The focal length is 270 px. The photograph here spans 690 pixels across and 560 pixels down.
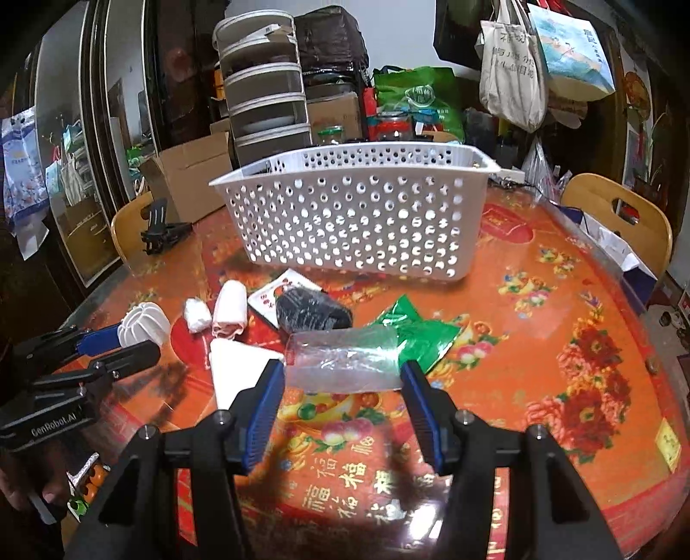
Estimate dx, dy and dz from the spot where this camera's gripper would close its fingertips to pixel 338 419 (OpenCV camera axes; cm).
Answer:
(-0.3, 4.7, 3.5)

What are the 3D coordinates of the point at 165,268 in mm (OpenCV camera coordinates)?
(-312, -49, 391)

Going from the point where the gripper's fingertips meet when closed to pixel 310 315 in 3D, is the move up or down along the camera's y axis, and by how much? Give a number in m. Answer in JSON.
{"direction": "up", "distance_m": 0.022}

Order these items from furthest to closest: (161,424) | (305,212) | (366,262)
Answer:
(366,262), (305,212), (161,424)

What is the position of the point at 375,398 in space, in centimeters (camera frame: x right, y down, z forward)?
(2.4, 7.2, 17.4)

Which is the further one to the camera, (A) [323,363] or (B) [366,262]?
(B) [366,262]

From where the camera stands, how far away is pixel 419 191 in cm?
19.4

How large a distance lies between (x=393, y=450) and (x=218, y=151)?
0.720 metres

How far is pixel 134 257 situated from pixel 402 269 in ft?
1.938

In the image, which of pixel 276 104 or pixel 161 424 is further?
pixel 276 104

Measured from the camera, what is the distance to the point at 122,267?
44.8 cm

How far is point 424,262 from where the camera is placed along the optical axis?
24.3 cm

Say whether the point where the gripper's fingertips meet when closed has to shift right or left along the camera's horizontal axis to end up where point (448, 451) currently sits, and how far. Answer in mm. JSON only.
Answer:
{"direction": "right", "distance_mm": 28}

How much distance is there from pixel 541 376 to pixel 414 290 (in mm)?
151

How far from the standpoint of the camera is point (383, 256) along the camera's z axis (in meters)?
0.254

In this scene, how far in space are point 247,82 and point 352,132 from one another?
0.557 meters

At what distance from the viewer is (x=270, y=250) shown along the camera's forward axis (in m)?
0.297

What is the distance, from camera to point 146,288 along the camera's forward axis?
1.127 feet

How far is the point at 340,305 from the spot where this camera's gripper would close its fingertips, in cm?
7.4

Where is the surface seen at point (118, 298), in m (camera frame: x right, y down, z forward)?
(-0.384, 0.004, 0.336)

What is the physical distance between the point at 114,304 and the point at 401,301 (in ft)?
1.459

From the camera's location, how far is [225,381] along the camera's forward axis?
6.67 inches

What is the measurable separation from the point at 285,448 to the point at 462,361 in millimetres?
144

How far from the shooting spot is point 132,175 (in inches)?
53.42

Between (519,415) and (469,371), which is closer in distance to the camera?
(519,415)

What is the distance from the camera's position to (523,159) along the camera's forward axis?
2.253ft

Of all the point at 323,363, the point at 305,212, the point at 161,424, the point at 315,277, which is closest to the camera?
the point at 323,363
